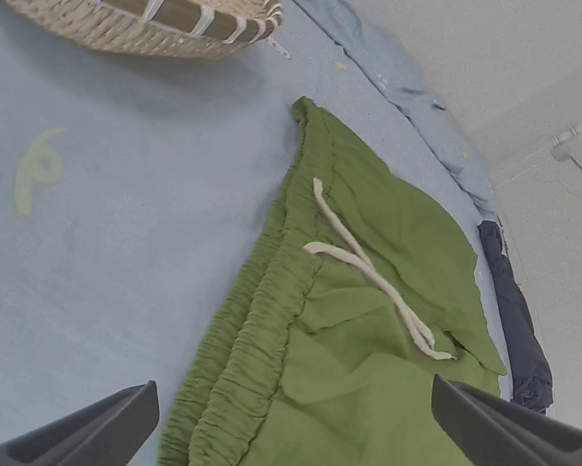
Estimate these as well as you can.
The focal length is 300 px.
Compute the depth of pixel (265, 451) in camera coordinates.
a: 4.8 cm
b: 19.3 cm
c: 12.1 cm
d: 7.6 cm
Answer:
c
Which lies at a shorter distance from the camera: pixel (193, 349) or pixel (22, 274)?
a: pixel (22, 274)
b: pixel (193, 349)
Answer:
a
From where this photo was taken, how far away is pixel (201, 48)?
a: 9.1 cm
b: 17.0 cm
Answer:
b
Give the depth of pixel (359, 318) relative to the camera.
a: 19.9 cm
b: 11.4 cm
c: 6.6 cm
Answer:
a
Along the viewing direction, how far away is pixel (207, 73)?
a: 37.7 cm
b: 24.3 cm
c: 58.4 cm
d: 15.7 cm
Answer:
b
